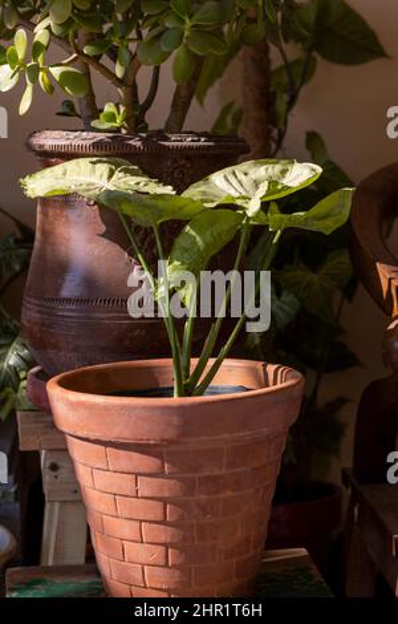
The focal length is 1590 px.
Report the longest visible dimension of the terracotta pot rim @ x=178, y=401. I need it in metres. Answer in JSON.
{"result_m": 0.25}
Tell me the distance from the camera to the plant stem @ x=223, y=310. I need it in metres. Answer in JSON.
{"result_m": 1.52}
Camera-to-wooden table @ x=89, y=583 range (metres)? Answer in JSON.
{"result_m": 1.61}
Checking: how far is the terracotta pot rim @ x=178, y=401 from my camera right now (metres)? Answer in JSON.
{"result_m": 1.45}
